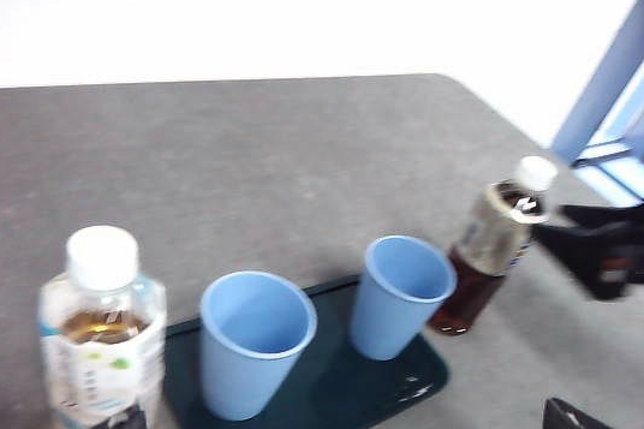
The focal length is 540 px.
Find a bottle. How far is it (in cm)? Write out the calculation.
Pixel: (496, 238)
Edge pixels: (466, 228), (517, 262)
Span in pixels = √((517 - 466)² + (262 - 228)²) = 61 px
Physical span ≈ 6.0 cm
Depth = focal length · physical span / span in pixels = 540 · 6.0 / 61 = 53.1 cm
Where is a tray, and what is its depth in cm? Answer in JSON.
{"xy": [335, 393], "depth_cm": 50.2}
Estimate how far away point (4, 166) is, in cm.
57.5
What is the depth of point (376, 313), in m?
0.491
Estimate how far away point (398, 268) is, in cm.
52.2
